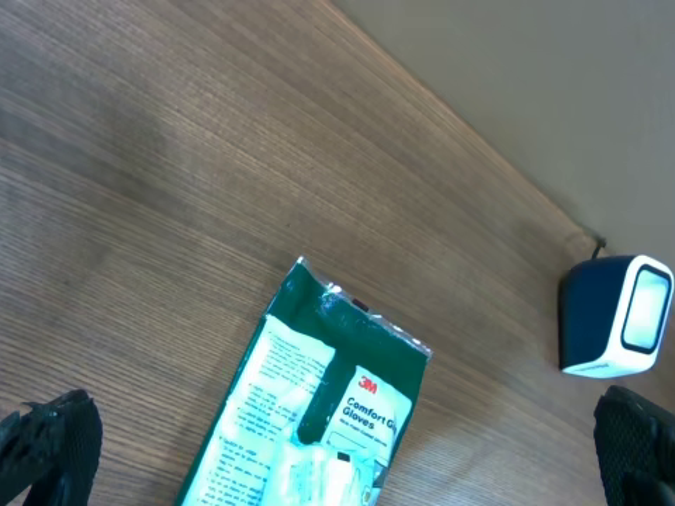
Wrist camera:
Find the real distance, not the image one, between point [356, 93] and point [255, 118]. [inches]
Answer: ~4.1 in
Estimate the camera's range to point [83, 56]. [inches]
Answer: Somewhere near 11.2 in.
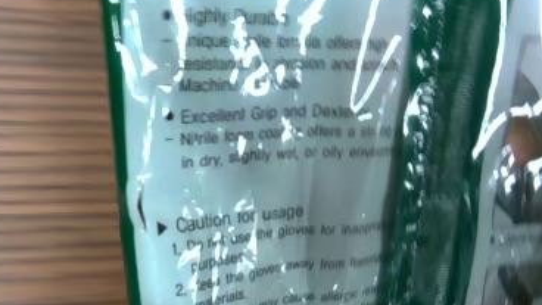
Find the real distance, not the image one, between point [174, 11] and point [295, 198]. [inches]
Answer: ~1.6 in
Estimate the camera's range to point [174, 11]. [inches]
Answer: Somewhere near 3.1 in.
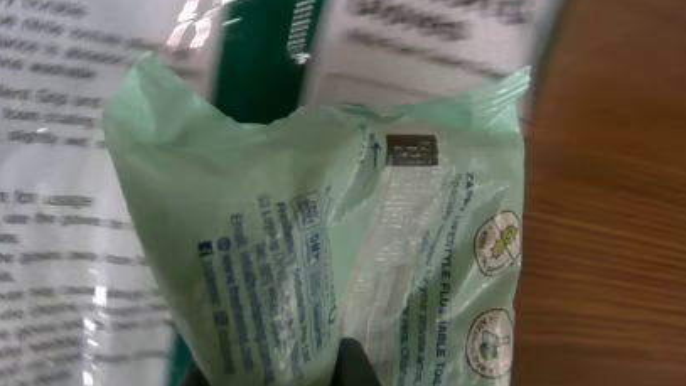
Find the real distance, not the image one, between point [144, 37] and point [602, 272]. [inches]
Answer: ~6.0 in
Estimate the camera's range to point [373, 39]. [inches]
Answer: Somewhere near 4.7 in.
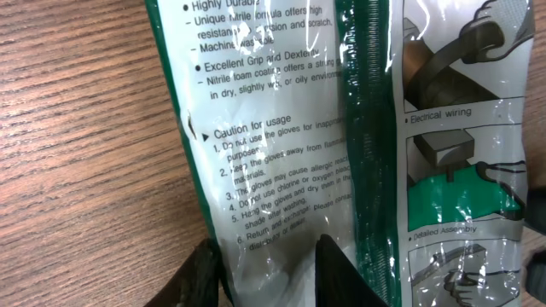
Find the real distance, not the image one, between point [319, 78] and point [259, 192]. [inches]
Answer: ~1.5 in
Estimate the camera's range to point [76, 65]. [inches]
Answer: Somewhere near 3.1 in.
